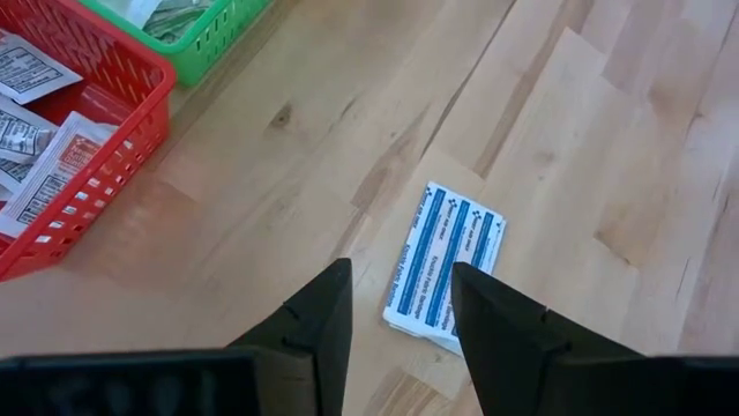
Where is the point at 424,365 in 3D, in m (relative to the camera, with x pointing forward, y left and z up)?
(0.212, -0.029, -0.087)

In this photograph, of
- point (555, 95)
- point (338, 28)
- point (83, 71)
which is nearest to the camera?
point (83, 71)

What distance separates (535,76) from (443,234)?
0.143 m

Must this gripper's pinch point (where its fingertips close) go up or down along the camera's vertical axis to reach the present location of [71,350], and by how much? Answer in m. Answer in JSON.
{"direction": "down", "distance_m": 0.046}

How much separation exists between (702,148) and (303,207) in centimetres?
32.2

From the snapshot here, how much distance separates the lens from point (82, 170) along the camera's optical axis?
0.458 feet

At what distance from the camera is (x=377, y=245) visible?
21.9 centimetres

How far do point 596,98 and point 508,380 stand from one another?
0.926 ft

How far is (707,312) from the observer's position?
267mm

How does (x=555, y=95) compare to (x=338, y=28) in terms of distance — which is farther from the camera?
(x=555, y=95)

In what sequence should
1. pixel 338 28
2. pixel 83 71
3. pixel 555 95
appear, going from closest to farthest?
pixel 83 71 → pixel 338 28 → pixel 555 95

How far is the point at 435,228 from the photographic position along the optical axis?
0.229 metres

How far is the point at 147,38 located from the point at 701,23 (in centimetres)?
43.6

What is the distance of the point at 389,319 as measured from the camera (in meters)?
0.212

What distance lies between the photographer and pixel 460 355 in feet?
0.715

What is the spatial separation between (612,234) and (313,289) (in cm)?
25.4

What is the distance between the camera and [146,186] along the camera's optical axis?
0.195 m

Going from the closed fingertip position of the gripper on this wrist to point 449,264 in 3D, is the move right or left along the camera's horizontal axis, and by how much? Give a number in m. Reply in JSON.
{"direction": "right", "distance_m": 0.036}

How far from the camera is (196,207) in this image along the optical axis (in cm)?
20.0

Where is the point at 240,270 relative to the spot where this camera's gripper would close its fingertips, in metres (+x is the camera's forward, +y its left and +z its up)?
(0.089, 0.080, -0.012)

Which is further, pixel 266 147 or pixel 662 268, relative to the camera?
pixel 662 268

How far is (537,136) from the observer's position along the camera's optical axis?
10.34 inches

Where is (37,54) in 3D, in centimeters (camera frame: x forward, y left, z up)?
(19.1, 17.2, 8.1)

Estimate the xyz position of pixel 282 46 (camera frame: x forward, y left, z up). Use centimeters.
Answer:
(23.0, 5.6, 10.2)

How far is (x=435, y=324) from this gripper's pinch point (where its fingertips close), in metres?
0.120

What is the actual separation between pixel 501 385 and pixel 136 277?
0.598 feet
